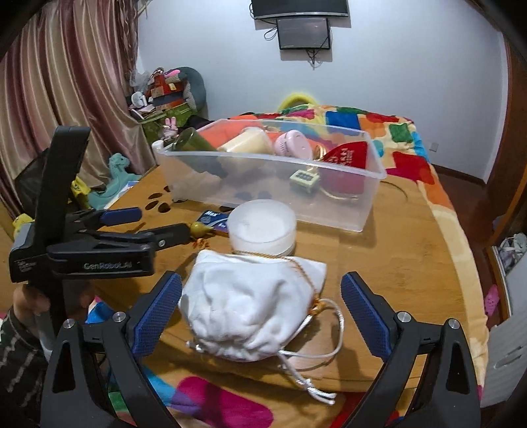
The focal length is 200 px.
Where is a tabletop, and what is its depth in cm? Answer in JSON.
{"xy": [412, 250], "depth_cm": 18.1}
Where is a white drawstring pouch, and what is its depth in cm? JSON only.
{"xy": [250, 309], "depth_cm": 9.6}
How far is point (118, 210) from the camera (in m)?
0.202
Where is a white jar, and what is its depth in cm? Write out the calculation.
Location: (262, 229)
Edges: (226, 224), (296, 229)
Apparent size = √((296 − 226)² + (229 − 224)²) = 70 px
Physical size ≈ 6.2 cm
Depth = focal length × physical size ÷ apparent size = 200 × 6.2 ÷ 70 = 17.7 cm
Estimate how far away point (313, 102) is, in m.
1.480
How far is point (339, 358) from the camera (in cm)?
11.4
